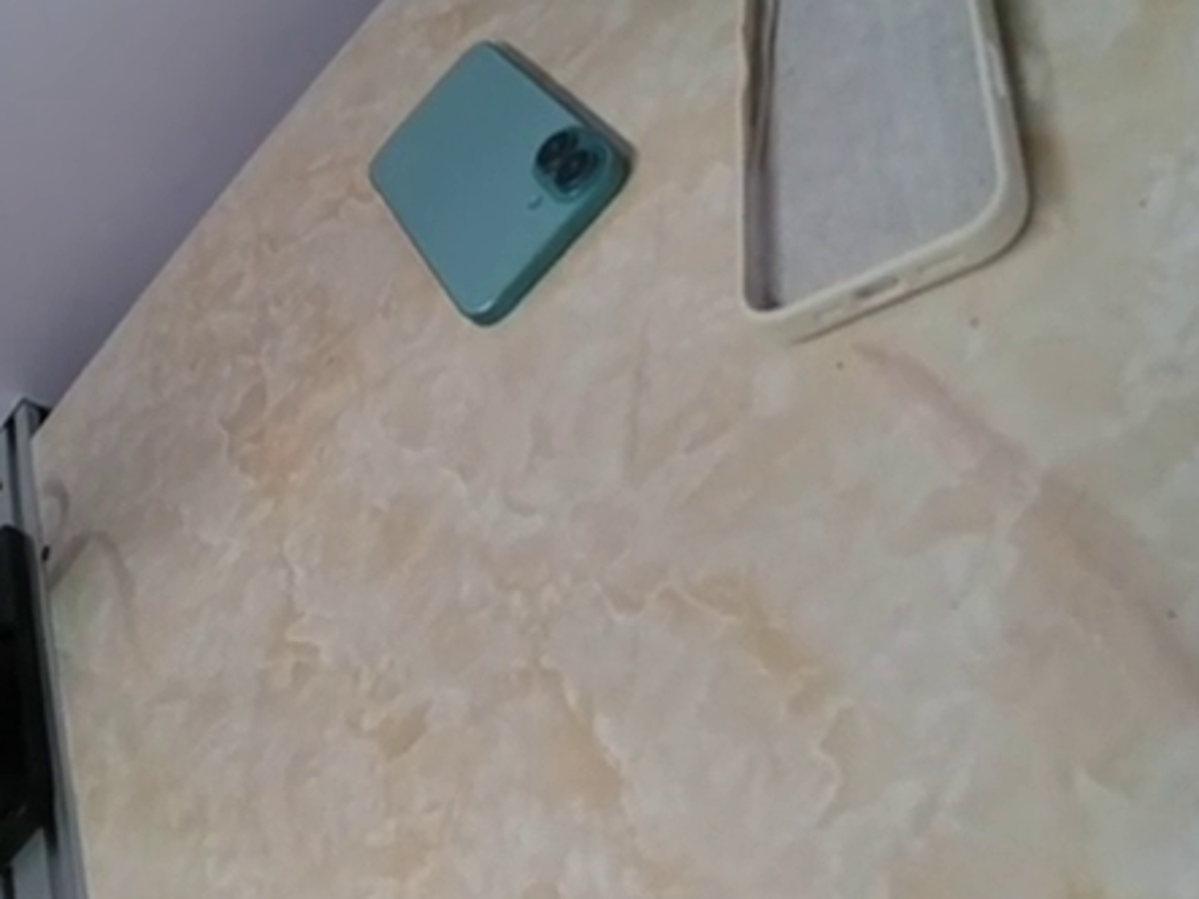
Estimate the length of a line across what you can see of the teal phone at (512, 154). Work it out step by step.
True size ≈ 7.3 cm
Edges: (422, 252), (568, 95)
Size in the image = √((568 − 422)² + (252 − 95)²) = 214 px
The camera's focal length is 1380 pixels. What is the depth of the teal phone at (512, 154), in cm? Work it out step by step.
Distance = focal length × true size ÷ size in the image = 1380 × 7.3 ÷ 214 = 47.1 cm
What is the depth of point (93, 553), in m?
0.59
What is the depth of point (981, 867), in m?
0.23
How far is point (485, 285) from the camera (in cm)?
43.4
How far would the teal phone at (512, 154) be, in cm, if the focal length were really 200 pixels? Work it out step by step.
Distance = focal length × true size ÷ size in the image = 200 × 7.3 ÷ 214 = 6.8 cm
